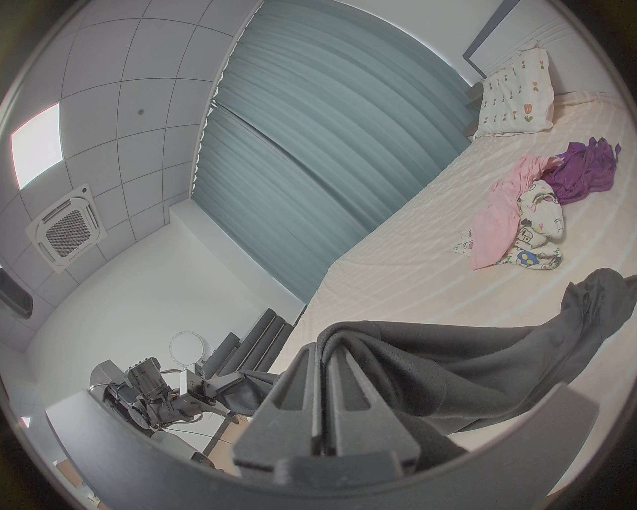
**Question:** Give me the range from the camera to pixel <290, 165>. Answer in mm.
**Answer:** 1694mm.

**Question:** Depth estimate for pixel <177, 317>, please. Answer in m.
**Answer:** 1.971m.

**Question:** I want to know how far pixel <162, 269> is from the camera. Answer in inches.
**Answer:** 84.5in.

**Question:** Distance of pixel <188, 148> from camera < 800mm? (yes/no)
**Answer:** No.

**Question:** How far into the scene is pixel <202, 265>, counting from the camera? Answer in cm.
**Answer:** 254.7cm.

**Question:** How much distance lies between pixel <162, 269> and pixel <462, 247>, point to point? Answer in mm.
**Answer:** 3379mm.

